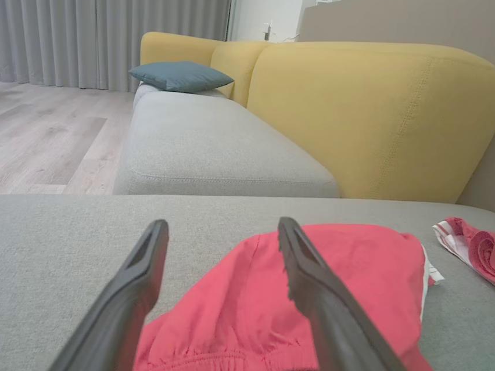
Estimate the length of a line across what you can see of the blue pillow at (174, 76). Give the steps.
Actual size ≈ 58.5 cm
Endpoints: (133, 76), (229, 76)
Size in the image = 229 - 133 = 96 px
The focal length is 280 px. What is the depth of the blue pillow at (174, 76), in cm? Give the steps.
Distance = focal length · actual size / size in the image = 280 · 58.5 / 96 = 170.6 cm
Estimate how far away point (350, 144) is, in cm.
76.0
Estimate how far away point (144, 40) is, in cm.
255.3
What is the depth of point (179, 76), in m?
1.576
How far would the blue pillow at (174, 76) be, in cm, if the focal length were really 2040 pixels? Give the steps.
Distance = focal length · actual size / size in the image = 2040 · 58.5 / 96 = 1243.1 cm
